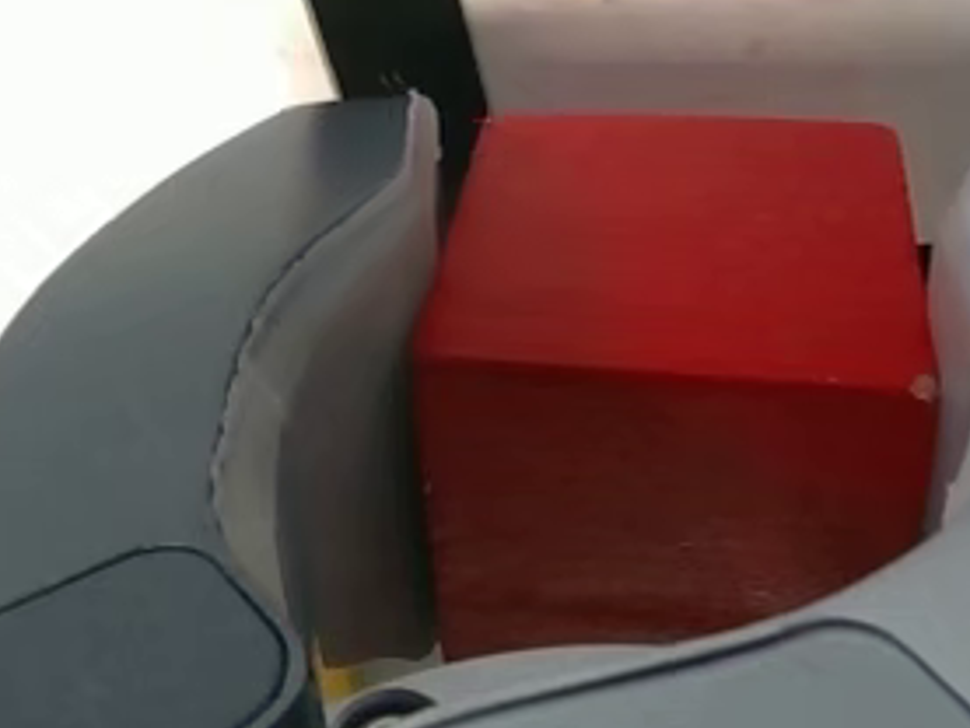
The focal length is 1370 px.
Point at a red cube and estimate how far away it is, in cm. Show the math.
Position in the image: (677, 376)
Edge pixels: (418, 392), (928, 349)
Span in pixels = sqrt((928 - 418)^2 + (392 - 349)^2) = 512 px
True span ≈ 3.9 cm
Distance = focal length * true span / span in pixels = 1370 * 3.9 / 512 = 10.4 cm
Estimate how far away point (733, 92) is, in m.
0.155
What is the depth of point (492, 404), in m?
0.109
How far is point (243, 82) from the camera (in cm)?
16.6
